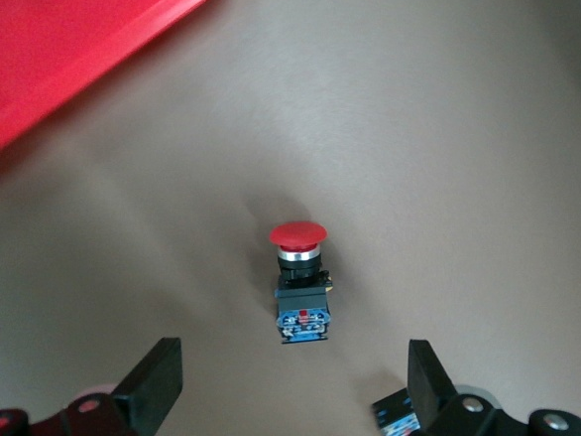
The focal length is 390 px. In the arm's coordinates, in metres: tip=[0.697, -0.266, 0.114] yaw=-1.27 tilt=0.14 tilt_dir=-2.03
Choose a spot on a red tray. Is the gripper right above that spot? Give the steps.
Red tray: pixel (75, 16)
Going straight down, the gripper lands at: (290, 272)
Error right in the image: about -0.129 m
Error up in the image: about 0.165 m
Image right, in the arm's axes = (cos(yaw), sin(yaw)) = (cos(-1.27), sin(-1.27)) = (0.296, -0.955)
Image up, in the arm's axes = (-sin(yaw), cos(yaw)) = (0.955, 0.296)
Move = error right * image right + error up * image up = -0.129 * (0.296, -0.955) + 0.165 * (0.955, 0.296) = (0.119, 0.172) m
New position = tip + move = (0.697, -0.266) + (0.119, 0.172) = (0.816, -0.094) m
Distance to move = sqrt(0.119^2 + 0.172^2) = 0.209 m
Lined up (within 0.02 m)? 0.209 >= 0.02, so no
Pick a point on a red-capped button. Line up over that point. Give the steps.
Red-capped button: pixel (302, 234)
Going straight down, the gripper lands at: (290, 272)
Error right in the image: about 0.009 m
Error up in the image: about 0.023 m
Image right, in the arm's axes = (cos(yaw), sin(yaw)) = (cos(-1.27), sin(-1.27)) = (0.296, -0.955)
Image up, in the arm's axes = (-sin(yaw), cos(yaw)) = (0.955, 0.296)
Move = error right * image right + error up * image up = 0.009 * (0.296, -0.955) + 0.023 * (0.955, 0.296) = (0.025, -0.002) m
New position = tip + move = (0.697, -0.266) + (0.025, -0.002) = (0.722, -0.268) m
Distance to move = sqrt(0.025^2 + (-0.002)^2) = 0.025 m
Lined up before moving (within 0.02 m)? 0.025 >= 0.02, so no
